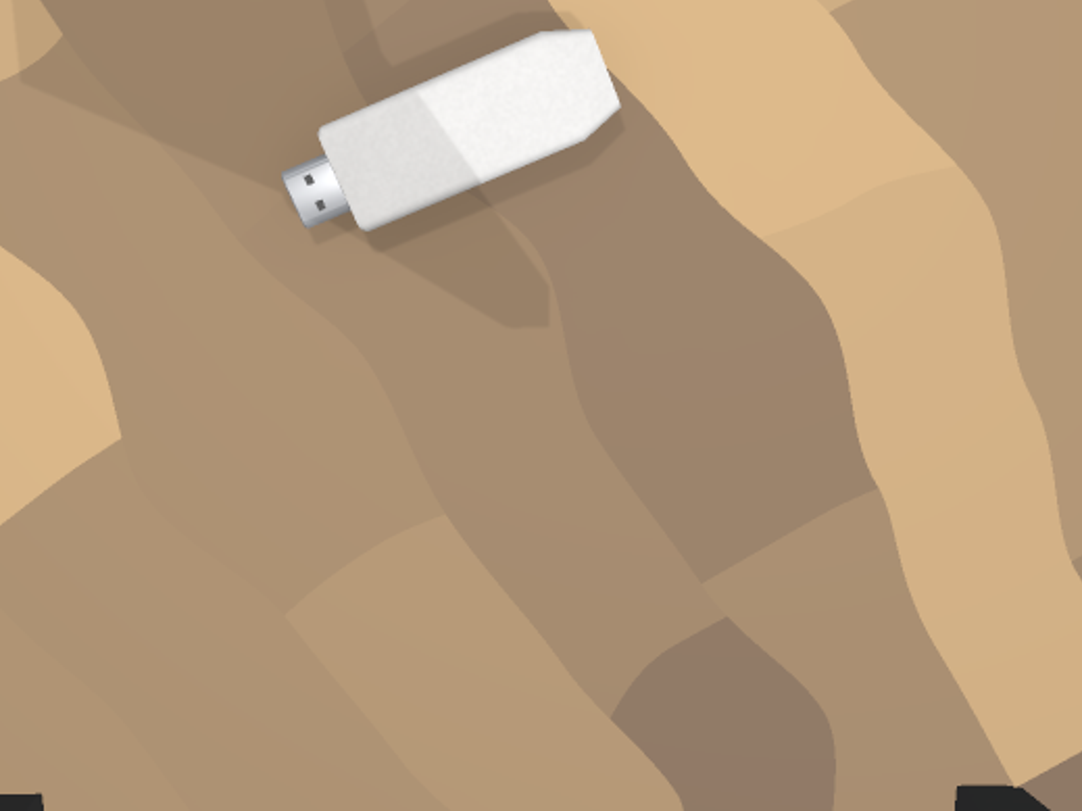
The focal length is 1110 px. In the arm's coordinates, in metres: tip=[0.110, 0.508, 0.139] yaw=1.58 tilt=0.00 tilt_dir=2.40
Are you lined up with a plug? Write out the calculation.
Plug: at (455, 130)
Where the gripper would land: (494, 540)
Error right in the image ≈ -0.004 m
Error up in the image ≈ 0.060 m
Image right, in the arm's axes = (cos(yaw), sin(yaw)) = (cos(1.58), sin(1.58)) = (-0.009, 1.000)
Image up, in the arm's axes = (-sin(yaw), cos(yaw)) = (-1.000, -0.009)
Move = error right × image right + error up × image up = -0.004 × (-0.009, 1.000) + 0.060 × (-1.000, -0.009) = (-0.060, -0.005) m
New position = tip + move = (0.110, 0.508) + (-0.060, -0.005) = (0.050, 0.503) m
Distance to move = √((-0.060)² + (-0.005)²) = 0.060 m
Lined up (within 0.02 m)? 0.060 ≥ 0.02, so no
